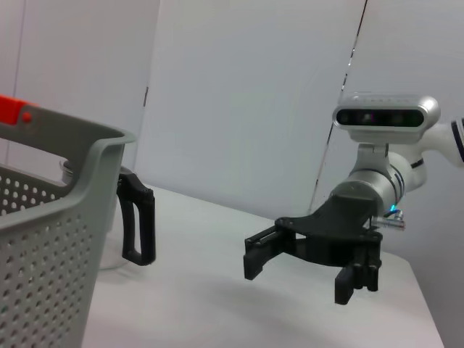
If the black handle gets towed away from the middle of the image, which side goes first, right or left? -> left
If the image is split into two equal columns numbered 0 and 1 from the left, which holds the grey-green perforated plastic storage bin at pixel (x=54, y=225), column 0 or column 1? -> column 0
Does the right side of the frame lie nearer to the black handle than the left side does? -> no
